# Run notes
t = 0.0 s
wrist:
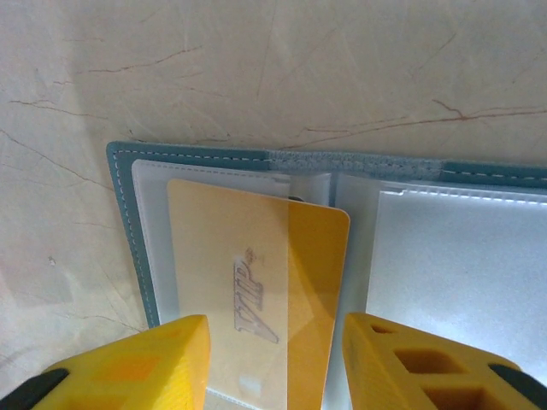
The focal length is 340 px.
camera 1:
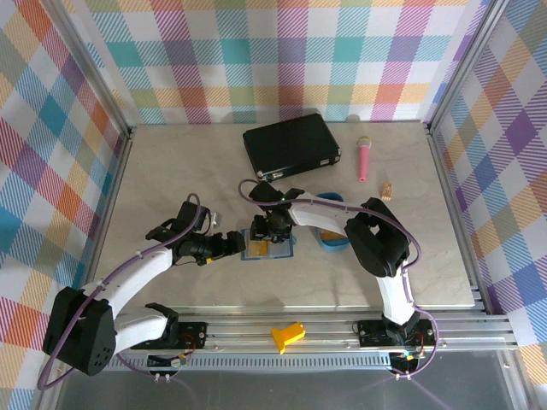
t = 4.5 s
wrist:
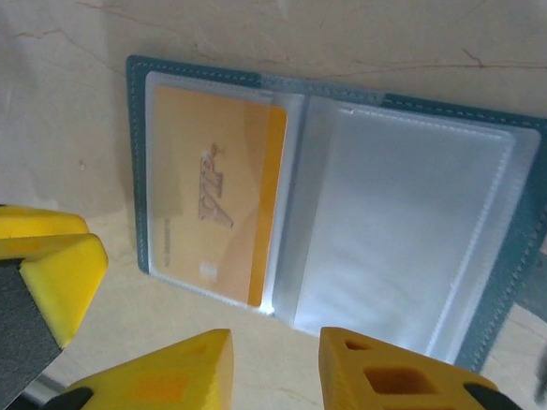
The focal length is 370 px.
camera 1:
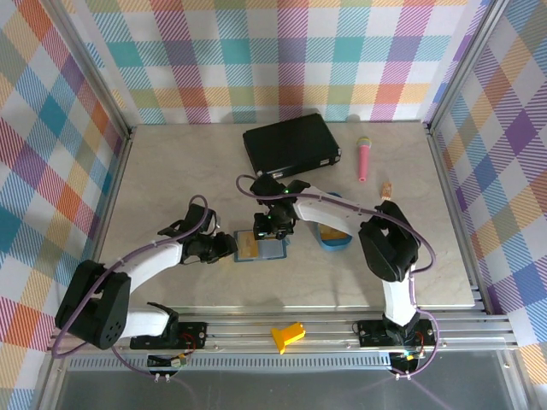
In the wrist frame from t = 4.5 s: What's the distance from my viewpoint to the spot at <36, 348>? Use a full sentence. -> The spot at <36, 348> lies at roughly 11.5cm from the camera.
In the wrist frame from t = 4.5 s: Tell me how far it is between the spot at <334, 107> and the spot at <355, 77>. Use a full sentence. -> A string stretched from the spot at <334, 107> to the spot at <355, 77> would measure 1.5cm.
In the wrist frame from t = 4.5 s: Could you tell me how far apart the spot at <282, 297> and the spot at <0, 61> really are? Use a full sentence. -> The Euclidean distance from the spot at <282, 297> to the spot at <0, 61> measures 17.6cm.
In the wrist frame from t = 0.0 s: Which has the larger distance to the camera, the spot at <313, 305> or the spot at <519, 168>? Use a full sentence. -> Between the spot at <519, 168> and the spot at <313, 305>, the one that lies farther from the camera is the spot at <313, 305>.
